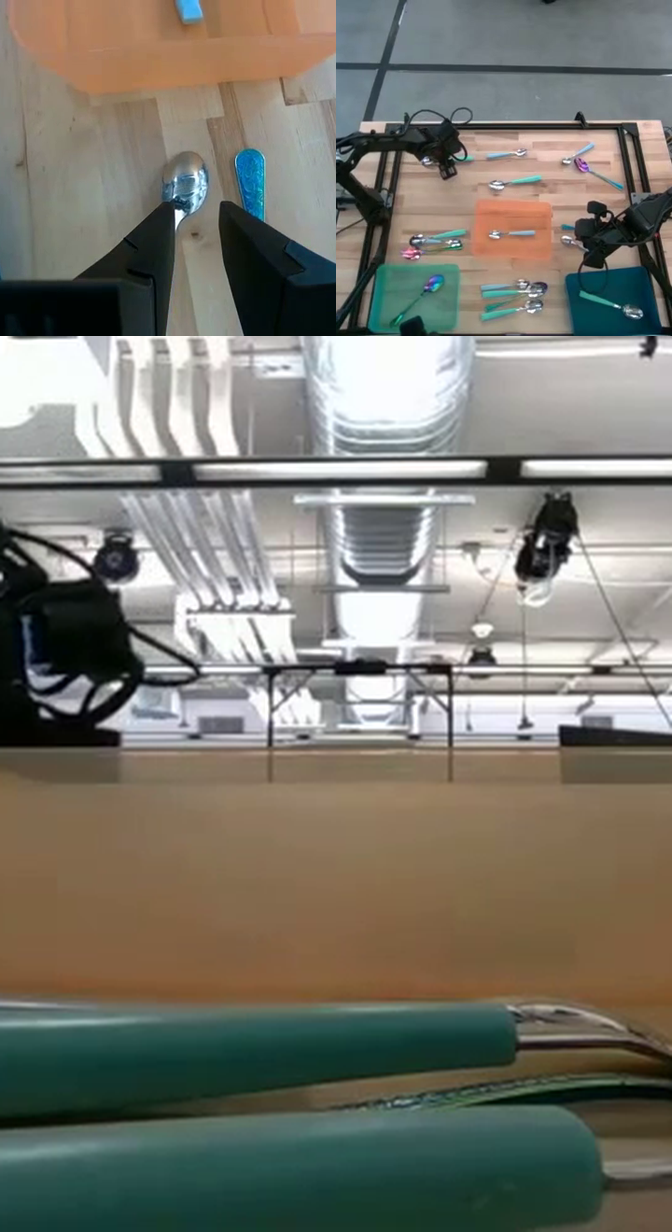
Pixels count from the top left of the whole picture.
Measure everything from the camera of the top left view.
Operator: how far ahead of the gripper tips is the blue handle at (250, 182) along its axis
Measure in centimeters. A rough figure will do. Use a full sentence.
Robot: To be level with the blue handle at (250, 182), the gripper must still advance 9cm.
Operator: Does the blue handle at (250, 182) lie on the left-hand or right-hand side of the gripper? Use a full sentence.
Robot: To center on the blue handle at (250, 182), the arm must translate right.
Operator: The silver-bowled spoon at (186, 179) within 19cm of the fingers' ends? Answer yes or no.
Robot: yes
